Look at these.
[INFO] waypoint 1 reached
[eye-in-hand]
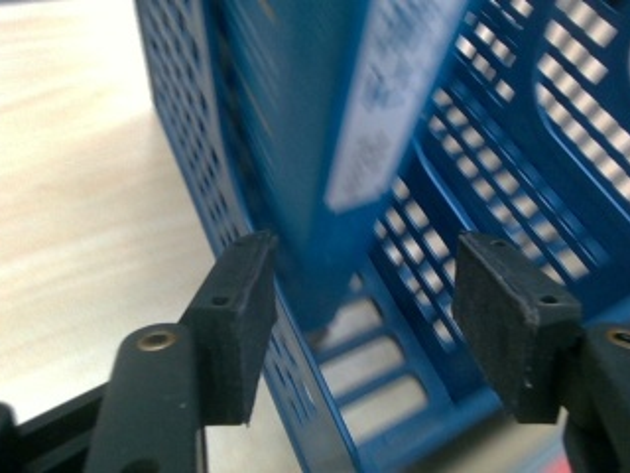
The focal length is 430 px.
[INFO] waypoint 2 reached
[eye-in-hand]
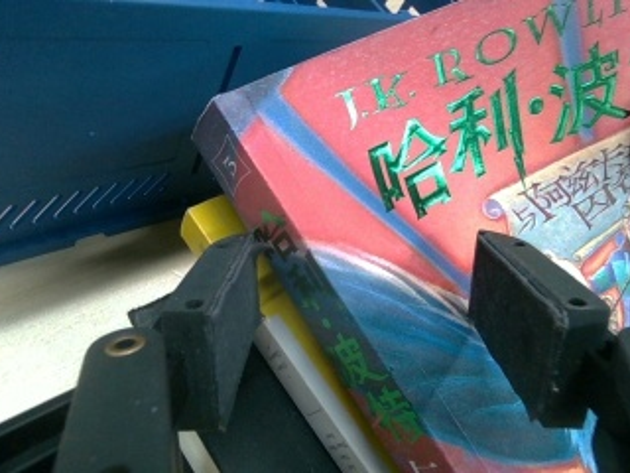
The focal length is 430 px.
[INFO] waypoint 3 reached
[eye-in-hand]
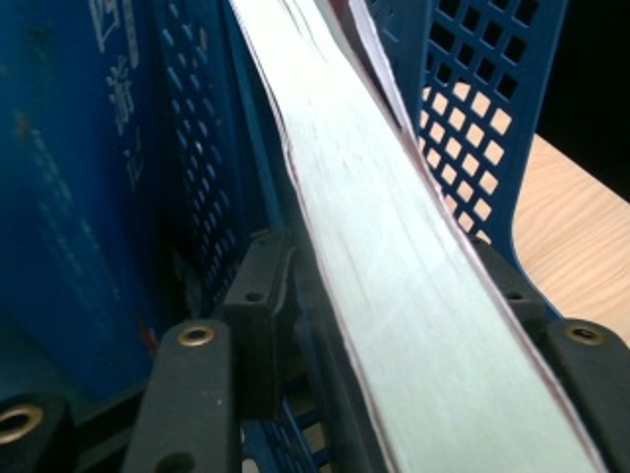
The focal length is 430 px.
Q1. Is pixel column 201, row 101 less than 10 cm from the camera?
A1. no

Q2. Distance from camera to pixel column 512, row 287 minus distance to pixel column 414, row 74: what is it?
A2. about -9.8 cm

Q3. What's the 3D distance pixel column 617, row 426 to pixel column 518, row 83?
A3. about 22.0 cm

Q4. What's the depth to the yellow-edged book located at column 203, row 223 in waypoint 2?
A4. about 10.6 cm

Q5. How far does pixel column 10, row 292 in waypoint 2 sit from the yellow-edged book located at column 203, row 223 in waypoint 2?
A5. about 8.3 cm

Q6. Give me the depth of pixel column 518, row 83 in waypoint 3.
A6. about 22.8 cm

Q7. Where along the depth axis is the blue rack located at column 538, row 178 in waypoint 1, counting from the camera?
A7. about 23.6 cm

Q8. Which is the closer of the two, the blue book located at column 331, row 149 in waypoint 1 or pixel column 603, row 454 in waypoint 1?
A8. pixel column 603, row 454 in waypoint 1

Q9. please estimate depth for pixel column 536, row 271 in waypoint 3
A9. about 38.9 cm

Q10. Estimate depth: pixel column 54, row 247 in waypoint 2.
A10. about 15.1 cm

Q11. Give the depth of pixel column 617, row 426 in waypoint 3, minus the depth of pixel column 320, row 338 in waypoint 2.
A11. -5.0 cm

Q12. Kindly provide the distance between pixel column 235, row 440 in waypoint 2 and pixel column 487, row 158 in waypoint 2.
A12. about 10.4 cm

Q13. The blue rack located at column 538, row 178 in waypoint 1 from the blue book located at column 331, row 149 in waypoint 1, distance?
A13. about 18.5 cm

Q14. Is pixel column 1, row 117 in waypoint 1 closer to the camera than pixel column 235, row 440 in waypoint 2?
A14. no

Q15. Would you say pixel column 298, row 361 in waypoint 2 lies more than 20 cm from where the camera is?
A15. no

